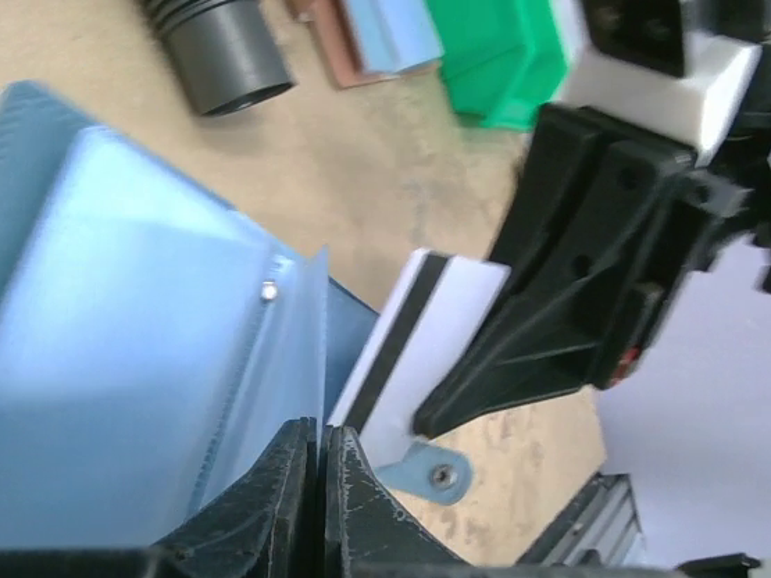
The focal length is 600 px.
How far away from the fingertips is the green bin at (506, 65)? Close to 16.7 in.
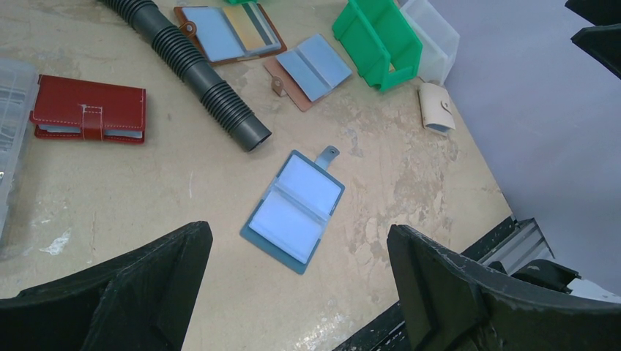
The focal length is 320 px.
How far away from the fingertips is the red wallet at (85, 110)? Close to 13.0 in.
